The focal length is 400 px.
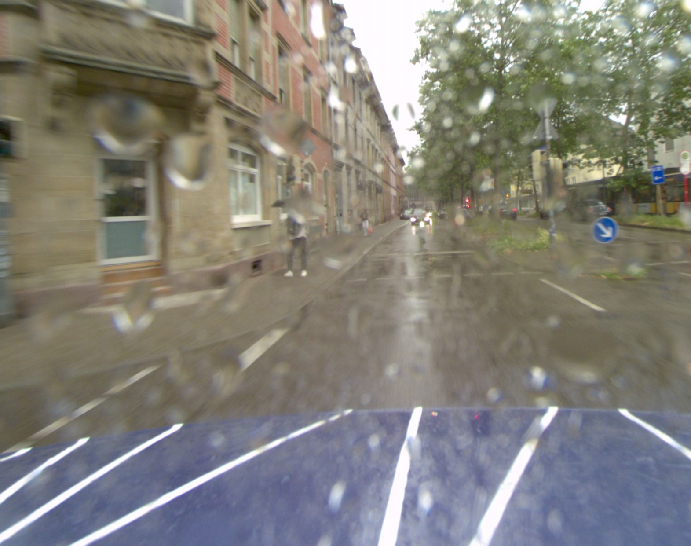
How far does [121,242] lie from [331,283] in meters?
4.30

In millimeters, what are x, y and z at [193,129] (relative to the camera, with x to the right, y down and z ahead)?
(-2671, -2630, 7573)

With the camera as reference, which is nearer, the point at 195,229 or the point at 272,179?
the point at 195,229

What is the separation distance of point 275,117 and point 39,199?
6330mm

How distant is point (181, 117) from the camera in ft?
25.5

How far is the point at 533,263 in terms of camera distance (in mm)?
10995

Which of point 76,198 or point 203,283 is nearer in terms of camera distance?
point 76,198

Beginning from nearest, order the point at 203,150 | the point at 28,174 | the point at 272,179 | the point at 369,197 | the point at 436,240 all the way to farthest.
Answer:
the point at 28,174 → the point at 203,150 → the point at 272,179 → the point at 436,240 → the point at 369,197

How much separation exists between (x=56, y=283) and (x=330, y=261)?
25.5ft

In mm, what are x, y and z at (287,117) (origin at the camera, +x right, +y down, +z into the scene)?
(-1762, -4935, 12600)

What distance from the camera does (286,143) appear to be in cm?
1255

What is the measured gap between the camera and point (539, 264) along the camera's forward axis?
10809 mm

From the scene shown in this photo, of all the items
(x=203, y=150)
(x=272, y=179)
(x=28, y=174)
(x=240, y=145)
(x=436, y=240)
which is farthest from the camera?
(x=436, y=240)

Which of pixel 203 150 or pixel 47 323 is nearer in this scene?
pixel 47 323

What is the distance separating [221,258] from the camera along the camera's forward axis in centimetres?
873

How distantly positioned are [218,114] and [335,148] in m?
11.5

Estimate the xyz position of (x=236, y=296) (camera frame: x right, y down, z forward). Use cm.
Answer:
(-202, 39, 861)

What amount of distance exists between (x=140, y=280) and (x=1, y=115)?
126 inches

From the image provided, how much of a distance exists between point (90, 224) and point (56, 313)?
141cm

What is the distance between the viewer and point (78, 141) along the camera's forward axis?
704cm

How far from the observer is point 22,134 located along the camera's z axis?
21.9 feet

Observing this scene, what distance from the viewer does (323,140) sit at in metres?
17.1

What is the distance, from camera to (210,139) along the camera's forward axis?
811 cm
